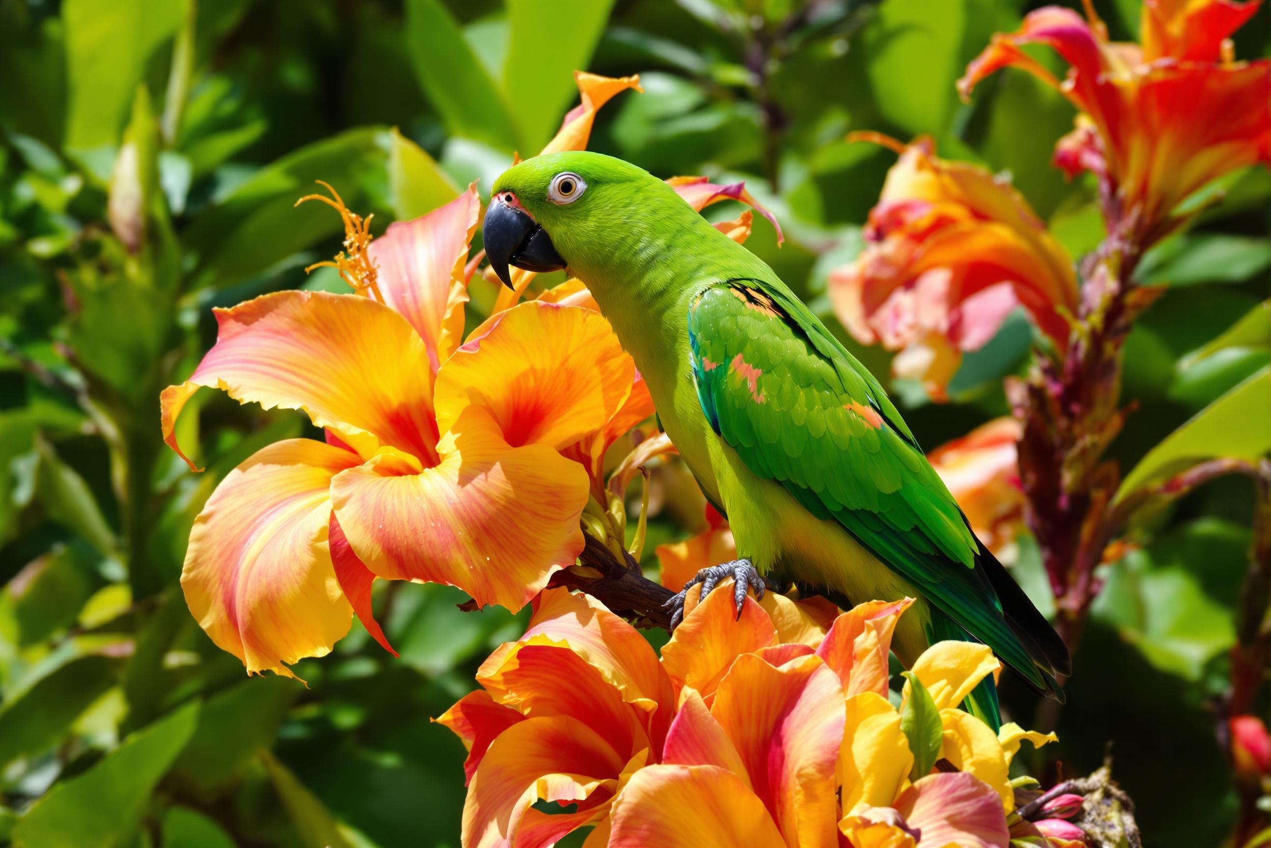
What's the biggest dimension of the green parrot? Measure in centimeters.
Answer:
25.5
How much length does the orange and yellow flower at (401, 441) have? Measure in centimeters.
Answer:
19.0
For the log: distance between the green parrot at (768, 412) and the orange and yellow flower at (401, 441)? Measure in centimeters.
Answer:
12.9
